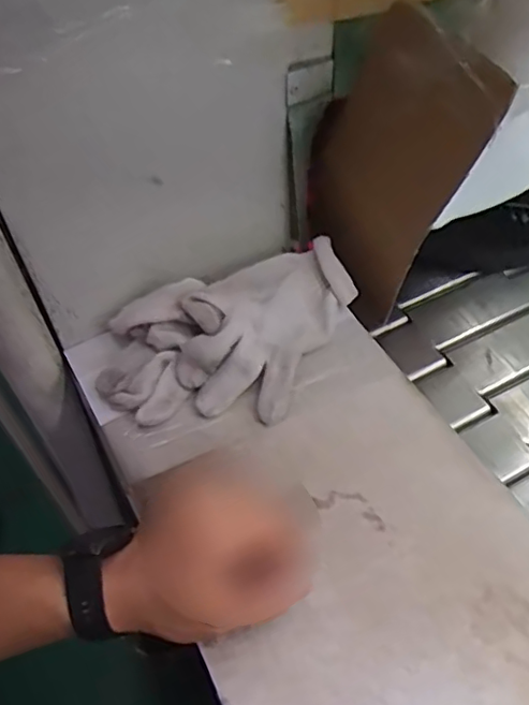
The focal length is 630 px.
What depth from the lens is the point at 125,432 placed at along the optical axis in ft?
1.68

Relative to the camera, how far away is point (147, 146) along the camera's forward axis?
18.50 inches

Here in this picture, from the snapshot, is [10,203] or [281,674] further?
[10,203]

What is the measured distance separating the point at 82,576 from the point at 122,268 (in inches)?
10.34

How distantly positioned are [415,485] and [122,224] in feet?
1.02

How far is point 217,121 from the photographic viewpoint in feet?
1.58

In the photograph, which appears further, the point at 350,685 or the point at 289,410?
the point at 289,410

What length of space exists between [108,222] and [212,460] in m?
0.21

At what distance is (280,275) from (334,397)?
0.12 m

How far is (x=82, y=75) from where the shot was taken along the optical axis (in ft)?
1.34

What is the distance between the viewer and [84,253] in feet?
1.71

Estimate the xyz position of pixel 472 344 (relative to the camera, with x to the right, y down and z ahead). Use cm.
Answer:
(20.8, -0.7, 62.4)

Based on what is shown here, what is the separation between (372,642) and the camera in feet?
1.32

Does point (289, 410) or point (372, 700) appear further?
point (289, 410)

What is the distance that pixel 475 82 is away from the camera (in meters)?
0.45

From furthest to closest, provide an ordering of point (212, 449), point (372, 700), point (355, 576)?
1. point (212, 449)
2. point (355, 576)
3. point (372, 700)

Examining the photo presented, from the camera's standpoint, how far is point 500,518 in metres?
0.45

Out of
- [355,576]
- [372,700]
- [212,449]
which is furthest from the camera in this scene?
[212,449]

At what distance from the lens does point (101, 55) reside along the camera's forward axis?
1.318 feet

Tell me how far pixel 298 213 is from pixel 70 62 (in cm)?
24.8

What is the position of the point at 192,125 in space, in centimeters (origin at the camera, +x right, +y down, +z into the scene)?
(-5.2, -16.5, 46.6)

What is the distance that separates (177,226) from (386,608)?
345 mm

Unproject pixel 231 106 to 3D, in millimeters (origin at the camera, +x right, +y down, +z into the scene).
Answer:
(-25, -183, 481)
